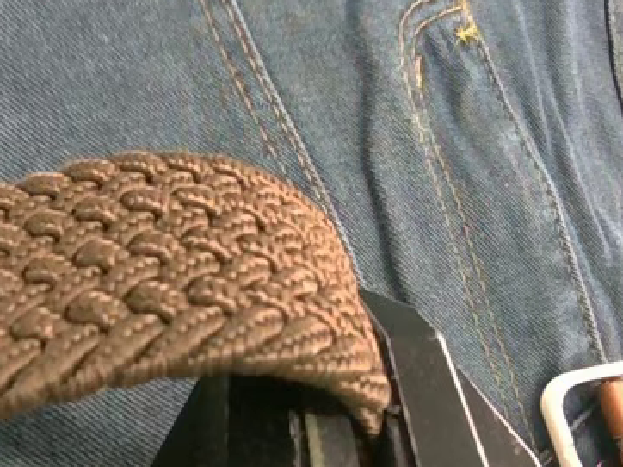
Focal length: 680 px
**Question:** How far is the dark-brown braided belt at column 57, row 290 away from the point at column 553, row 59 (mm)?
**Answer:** 228 mm

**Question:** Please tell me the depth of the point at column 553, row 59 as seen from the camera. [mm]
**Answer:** 248 mm

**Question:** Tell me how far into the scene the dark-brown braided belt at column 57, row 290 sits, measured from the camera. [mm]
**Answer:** 59 mm

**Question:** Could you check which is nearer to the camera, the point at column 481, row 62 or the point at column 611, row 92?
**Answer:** The point at column 481, row 62

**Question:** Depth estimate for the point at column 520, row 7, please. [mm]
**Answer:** 246 mm

